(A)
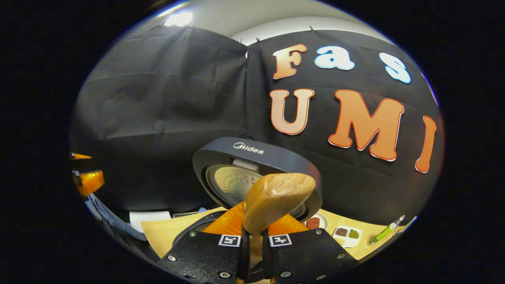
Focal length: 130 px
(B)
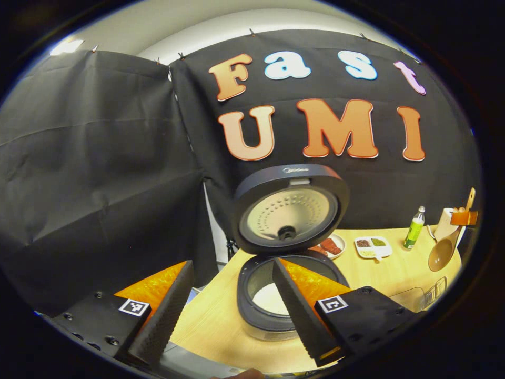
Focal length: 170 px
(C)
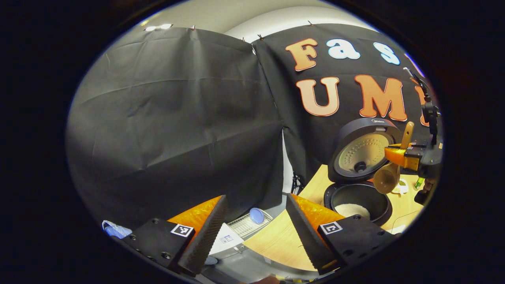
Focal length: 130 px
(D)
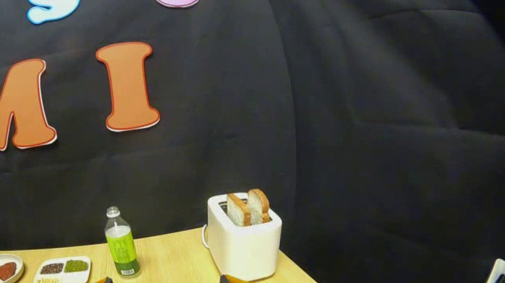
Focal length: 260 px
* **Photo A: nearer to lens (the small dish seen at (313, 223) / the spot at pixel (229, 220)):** spot at pixel (229, 220)
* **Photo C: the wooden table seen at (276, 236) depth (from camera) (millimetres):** 332
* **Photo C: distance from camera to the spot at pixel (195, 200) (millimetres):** 534
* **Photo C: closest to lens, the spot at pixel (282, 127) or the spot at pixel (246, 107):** spot at pixel (246, 107)
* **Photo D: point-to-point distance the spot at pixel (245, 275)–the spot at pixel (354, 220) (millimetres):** 422
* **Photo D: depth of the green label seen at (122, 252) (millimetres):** 444
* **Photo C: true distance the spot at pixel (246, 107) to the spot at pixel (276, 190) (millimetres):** 939
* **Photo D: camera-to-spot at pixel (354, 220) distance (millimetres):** 709
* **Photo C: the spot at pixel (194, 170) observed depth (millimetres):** 508
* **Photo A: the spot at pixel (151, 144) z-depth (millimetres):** 664
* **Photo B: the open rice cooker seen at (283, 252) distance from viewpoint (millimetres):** 395
